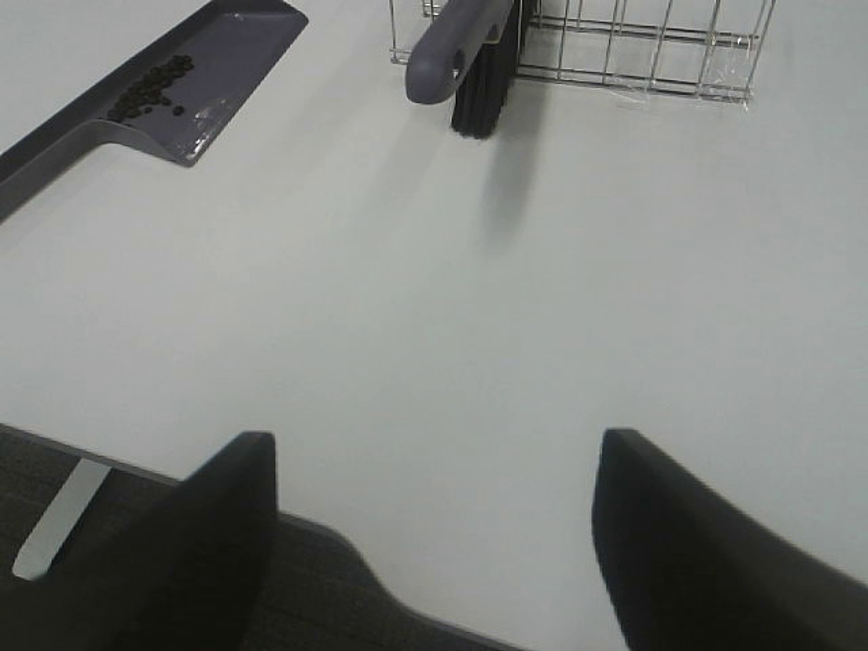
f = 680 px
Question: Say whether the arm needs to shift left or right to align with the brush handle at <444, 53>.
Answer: Right.

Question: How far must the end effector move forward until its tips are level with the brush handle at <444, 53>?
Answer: 0.288 m.

